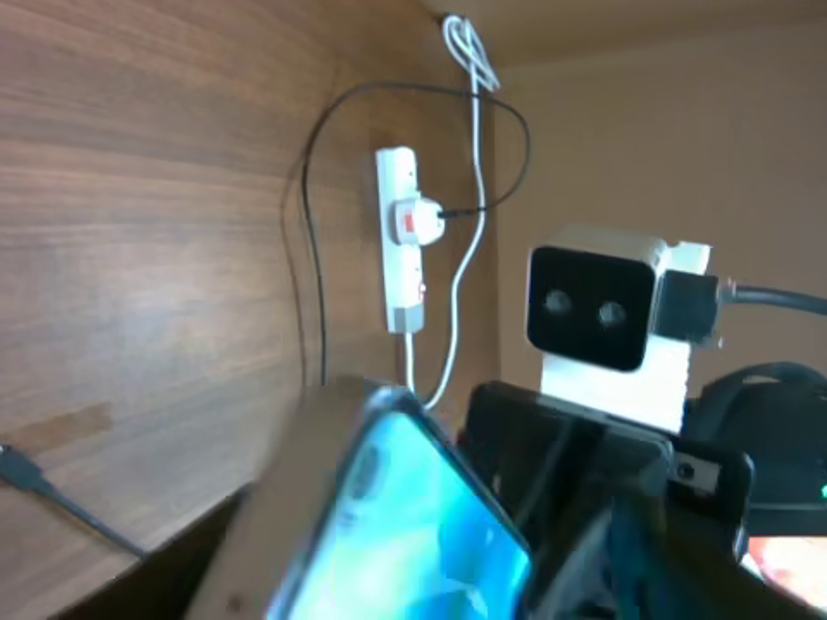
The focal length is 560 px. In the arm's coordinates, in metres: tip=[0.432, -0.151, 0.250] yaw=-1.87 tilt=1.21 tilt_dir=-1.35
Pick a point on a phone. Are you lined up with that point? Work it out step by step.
Phone: at (410, 515)
Going straight down, the gripper lands at: (442, 509)
Offset right in the image ≈ -0.018 m
Offset up in the image ≈ 0.004 m
Image right, in the arm's axes = (cos(yaw), sin(yaw)) = (cos(-1.87), sin(-1.87)) = (-0.295, -0.956)
Image up, in the arm's axes = (-sin(yaw), cos(yaw)) = (0.956, -0.295)
Move = offset right × image right + offset up × image up = -0.018 × (-0.295, -0.956) + 0.004 × (0.956, -0.295) = (0.009, 0.016) m
Target = tip + move = (0.432, -0.151) + (0.009, 0.016) = (0.441, -0.135) m
Distance to move = √(0.009² + 0.016²) = 0.018 m
Lined up (within 0.02 m)? 0.018 < 0.02, so yes
